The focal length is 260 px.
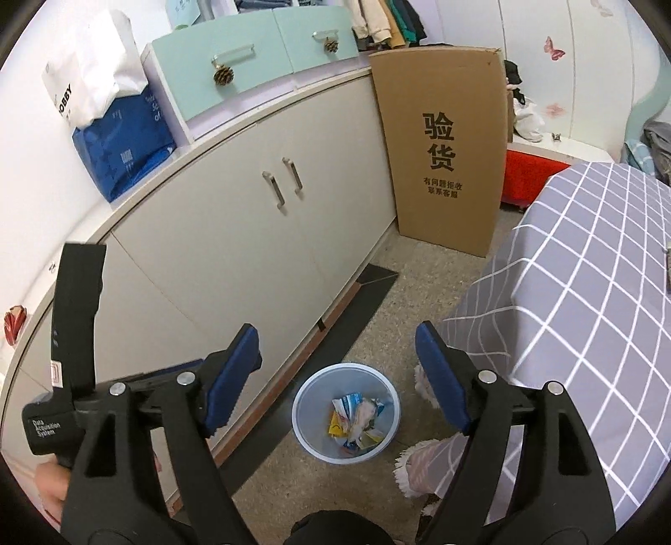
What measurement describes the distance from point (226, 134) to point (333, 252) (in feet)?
1.77

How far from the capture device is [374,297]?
103.7 centimetres

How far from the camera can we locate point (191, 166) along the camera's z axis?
0.43 meters

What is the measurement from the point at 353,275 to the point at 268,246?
0.50 meters

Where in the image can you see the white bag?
(90, 67)

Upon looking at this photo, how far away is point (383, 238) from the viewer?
47.58 inches

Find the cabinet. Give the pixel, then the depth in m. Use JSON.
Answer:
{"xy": [235, 234], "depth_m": 0.561}

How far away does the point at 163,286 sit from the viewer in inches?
17.39

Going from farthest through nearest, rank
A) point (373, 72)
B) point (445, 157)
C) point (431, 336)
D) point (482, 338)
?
point (445, 157), point (373, 72), point (482, 338), point (431, 336)

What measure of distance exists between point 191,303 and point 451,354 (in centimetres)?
56.2

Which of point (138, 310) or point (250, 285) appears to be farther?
point (250, 285)

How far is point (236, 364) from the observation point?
0.289 ft

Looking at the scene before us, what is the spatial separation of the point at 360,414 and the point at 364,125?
933 millimetres

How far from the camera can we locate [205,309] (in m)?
0.54

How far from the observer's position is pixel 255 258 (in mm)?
627

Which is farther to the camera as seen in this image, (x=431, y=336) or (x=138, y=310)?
(x=138, y=310)

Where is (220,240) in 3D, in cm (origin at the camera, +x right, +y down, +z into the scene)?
(-25.6, -4.1, 53.2)

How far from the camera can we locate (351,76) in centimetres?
69.6

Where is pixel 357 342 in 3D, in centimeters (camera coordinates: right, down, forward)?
(7.4, 30.8, 91.8)
